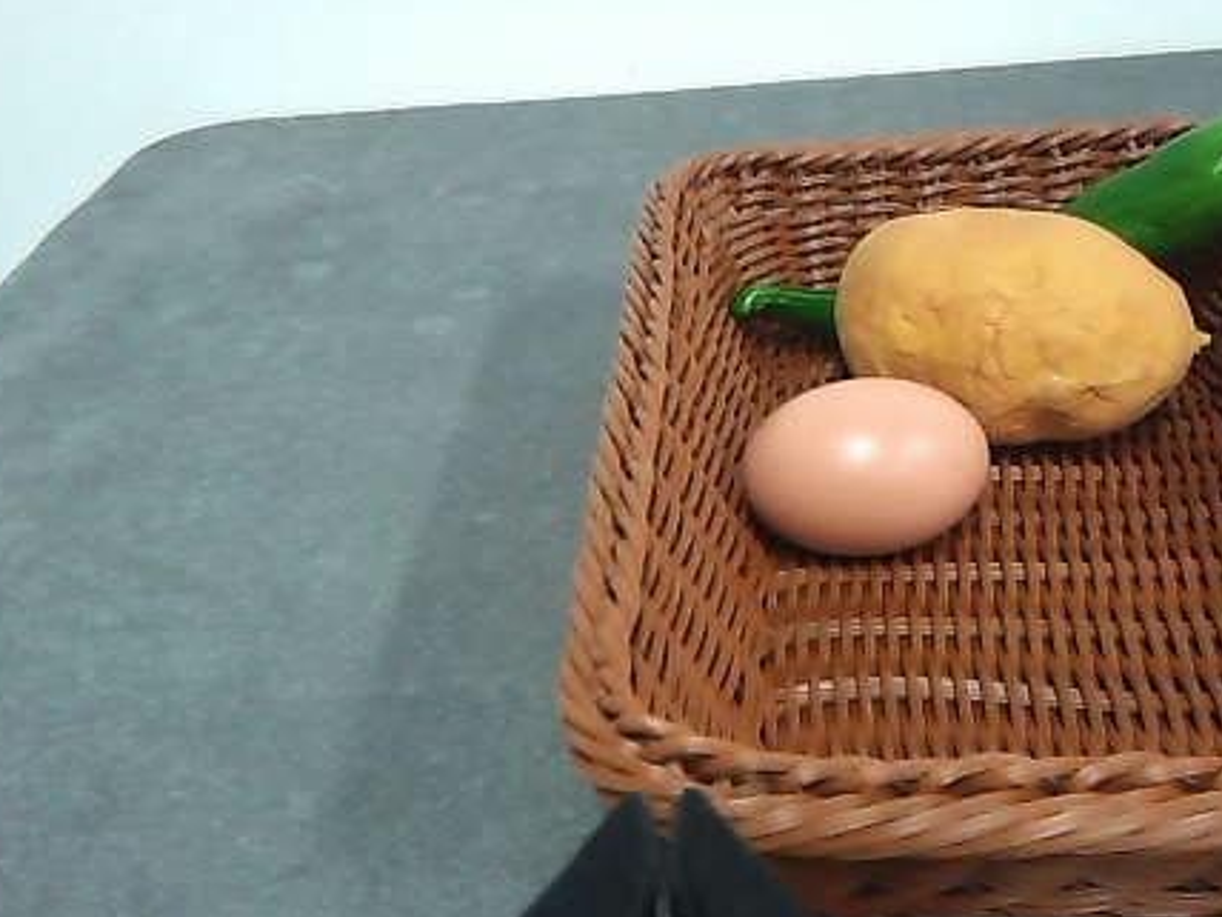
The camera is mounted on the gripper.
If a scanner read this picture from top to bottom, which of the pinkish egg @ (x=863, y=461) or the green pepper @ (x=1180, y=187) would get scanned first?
the green pepper
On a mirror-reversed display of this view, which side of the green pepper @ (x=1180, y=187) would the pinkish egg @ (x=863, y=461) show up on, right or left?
right
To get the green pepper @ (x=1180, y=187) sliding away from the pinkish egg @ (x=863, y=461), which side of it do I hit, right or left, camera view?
left
